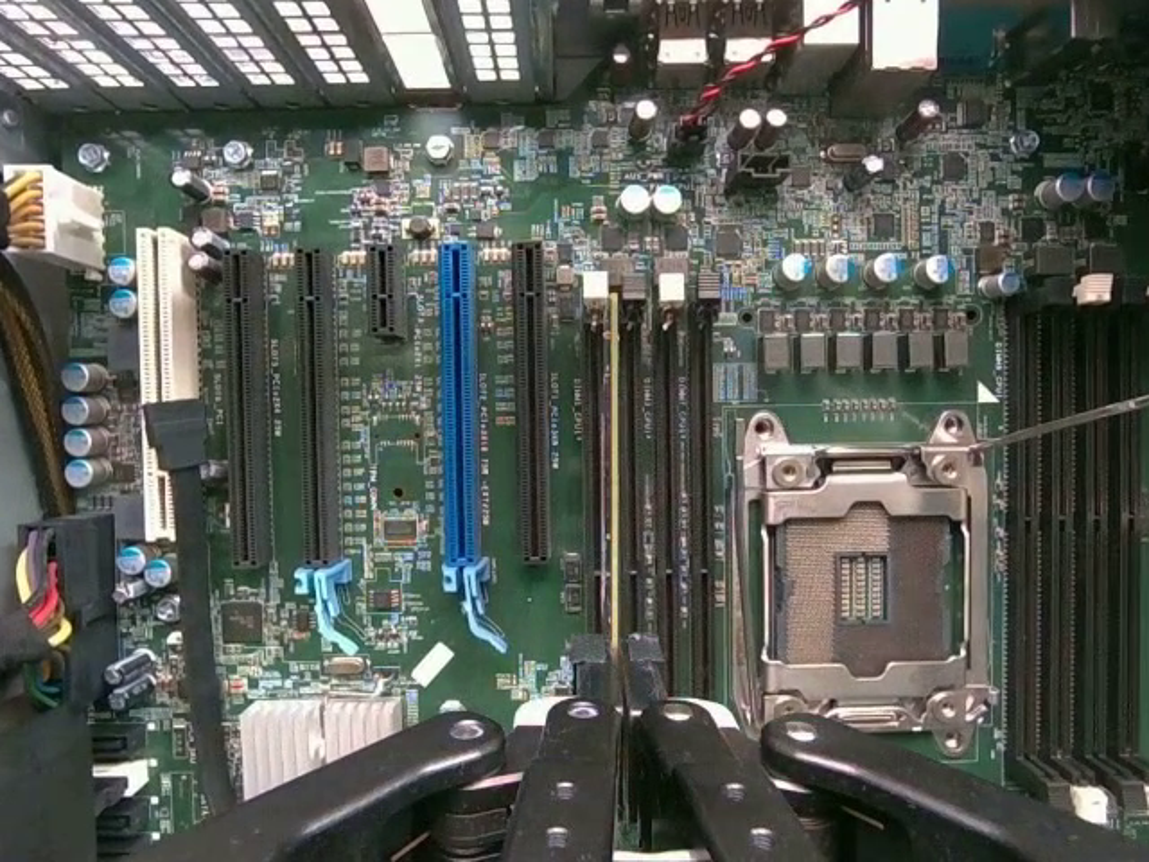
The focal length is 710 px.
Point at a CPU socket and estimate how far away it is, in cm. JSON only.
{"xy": [868, 584], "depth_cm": 20.7}
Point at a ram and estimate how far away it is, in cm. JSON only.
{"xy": [614, 469], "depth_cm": 19.7}
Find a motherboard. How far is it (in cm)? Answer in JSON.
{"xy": [395, 449], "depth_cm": 20.6}
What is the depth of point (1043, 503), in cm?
20.7
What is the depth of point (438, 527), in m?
0.207
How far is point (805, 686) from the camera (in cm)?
20.4
